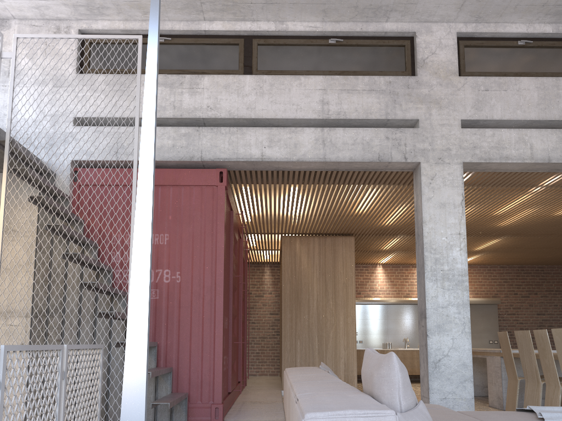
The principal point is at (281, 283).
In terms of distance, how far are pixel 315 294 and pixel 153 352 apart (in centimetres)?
462

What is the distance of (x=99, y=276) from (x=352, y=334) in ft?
17.6

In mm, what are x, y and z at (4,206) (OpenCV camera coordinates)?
(-2773, -769, 4829)

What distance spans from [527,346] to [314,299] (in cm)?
431

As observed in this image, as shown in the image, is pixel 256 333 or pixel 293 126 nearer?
pixel 293 126

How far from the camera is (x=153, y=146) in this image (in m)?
1.97

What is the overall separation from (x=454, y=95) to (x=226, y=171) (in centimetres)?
303

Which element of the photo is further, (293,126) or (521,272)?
(521,272)

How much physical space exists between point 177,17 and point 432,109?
3.43 meters

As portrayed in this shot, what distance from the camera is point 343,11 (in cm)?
600

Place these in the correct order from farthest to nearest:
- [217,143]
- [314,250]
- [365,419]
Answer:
[314,250] > [217,143] > [365,419]

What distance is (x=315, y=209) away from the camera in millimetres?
8196

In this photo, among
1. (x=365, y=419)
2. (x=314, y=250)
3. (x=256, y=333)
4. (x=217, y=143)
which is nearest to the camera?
(x=365, y=419)

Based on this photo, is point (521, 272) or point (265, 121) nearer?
point (265, 121)

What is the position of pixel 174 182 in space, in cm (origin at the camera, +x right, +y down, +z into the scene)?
(-132, -126, 600)

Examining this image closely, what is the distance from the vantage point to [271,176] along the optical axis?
6.83 meters

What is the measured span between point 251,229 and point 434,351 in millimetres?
5347

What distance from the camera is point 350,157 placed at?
5.97 m

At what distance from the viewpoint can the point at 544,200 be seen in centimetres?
764

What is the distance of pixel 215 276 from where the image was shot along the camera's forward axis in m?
5.88

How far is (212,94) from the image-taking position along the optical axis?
6047 millimetres

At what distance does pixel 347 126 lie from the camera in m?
6.23

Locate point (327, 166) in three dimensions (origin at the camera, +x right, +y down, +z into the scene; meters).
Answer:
(0.59, -1.48, 6.14)
